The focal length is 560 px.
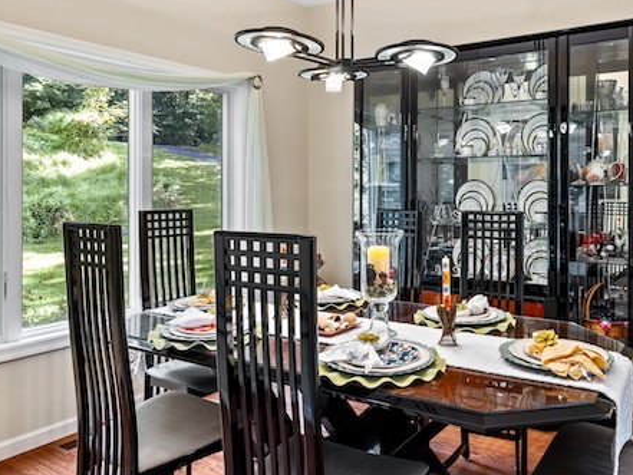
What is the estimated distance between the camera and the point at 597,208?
2.79 m

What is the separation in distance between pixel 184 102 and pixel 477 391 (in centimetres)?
279

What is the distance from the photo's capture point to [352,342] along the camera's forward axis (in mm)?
1809

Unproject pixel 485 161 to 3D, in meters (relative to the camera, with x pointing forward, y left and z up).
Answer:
(3.25, -1.03, 0.46)

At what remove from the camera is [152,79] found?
10.3ft

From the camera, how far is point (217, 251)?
1.42 metres

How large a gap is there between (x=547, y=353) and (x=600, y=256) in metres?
1.44

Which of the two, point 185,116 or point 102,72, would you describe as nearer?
point 102,72

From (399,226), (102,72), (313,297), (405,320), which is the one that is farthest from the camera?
(399,226)

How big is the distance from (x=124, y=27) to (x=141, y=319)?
170cm

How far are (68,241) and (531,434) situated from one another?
7.62 feet

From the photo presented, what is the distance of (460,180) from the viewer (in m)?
3.35

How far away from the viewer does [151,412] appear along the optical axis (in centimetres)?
208

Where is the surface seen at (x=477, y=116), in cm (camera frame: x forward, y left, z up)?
(326, -98, 73)

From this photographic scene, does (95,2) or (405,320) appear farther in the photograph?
(95,2)

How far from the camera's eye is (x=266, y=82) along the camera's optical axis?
3971 millimetres

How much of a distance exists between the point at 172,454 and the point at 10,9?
216cm

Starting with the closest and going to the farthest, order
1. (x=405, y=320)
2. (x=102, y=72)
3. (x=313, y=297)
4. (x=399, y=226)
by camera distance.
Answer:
(x=313, y=297), (x=405, y=320), (x=102, y=72), (x=399, y=226)

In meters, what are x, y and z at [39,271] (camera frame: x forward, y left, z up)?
(3.09, 1.38, -0.16)

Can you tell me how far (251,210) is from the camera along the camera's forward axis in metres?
3.74

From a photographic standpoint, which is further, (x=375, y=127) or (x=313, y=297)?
(x=375, y=127)

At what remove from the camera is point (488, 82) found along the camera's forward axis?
318 cm

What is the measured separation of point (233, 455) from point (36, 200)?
2.08 meters
